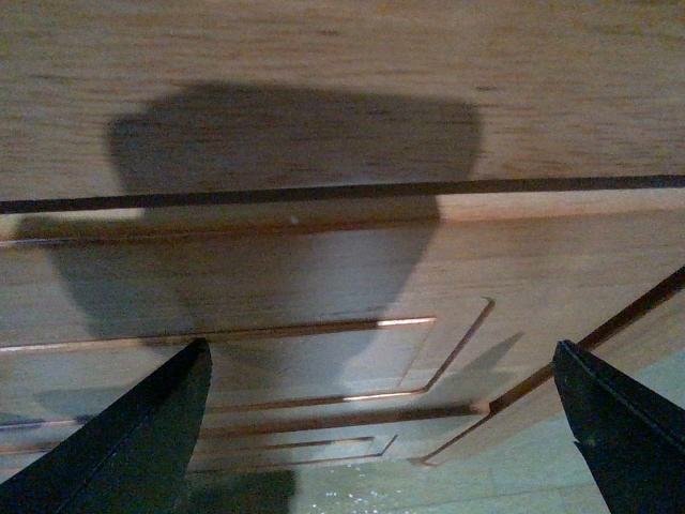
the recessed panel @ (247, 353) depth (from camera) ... 11.0 centimeters
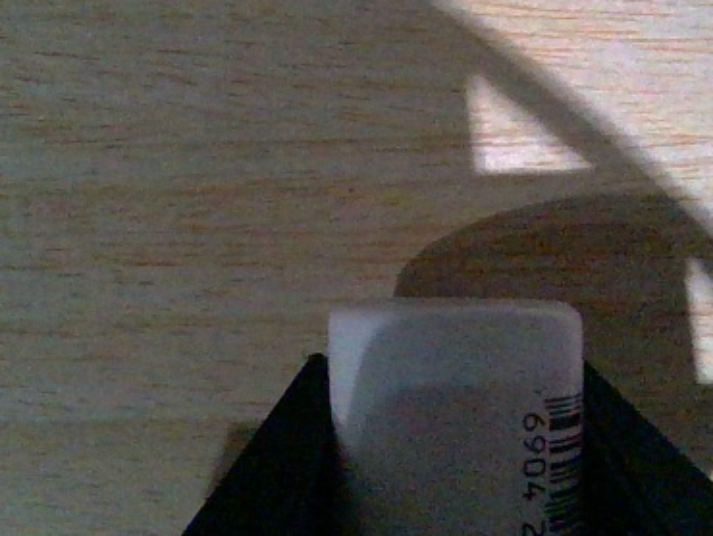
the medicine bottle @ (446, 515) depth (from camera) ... 8.1 centimeters
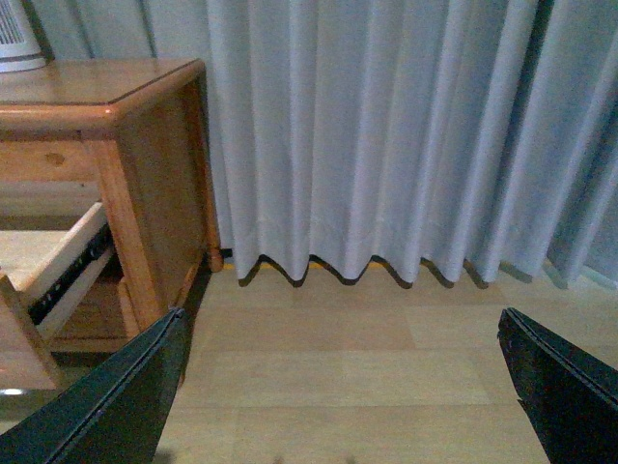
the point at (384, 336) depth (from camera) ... 80.9 centimeters
